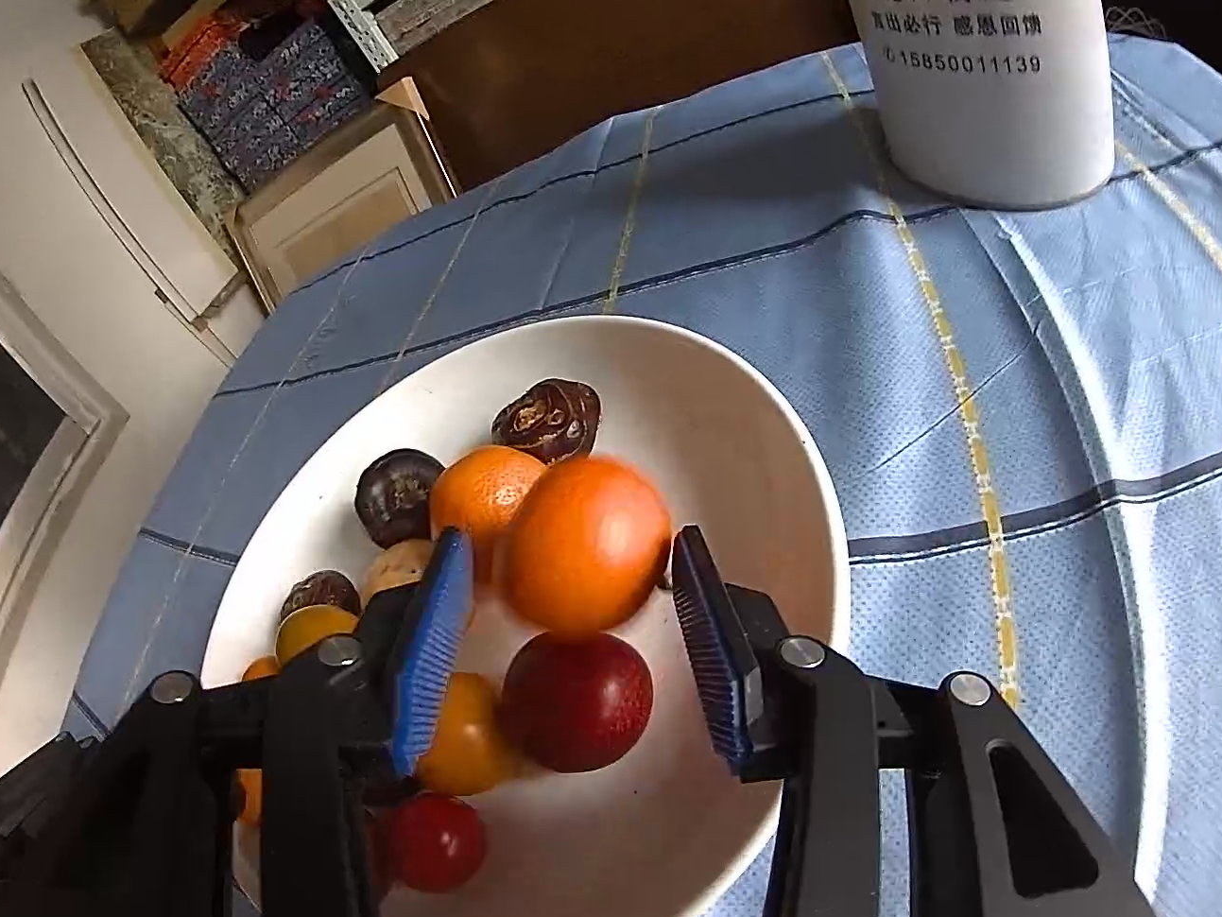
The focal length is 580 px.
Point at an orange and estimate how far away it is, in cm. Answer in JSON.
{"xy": [581, 554], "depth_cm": 11.6}
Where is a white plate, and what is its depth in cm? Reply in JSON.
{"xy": [603, 861], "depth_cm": 11.5}
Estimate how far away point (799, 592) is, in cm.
13.0
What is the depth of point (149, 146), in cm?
108.8
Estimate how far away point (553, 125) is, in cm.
102.2
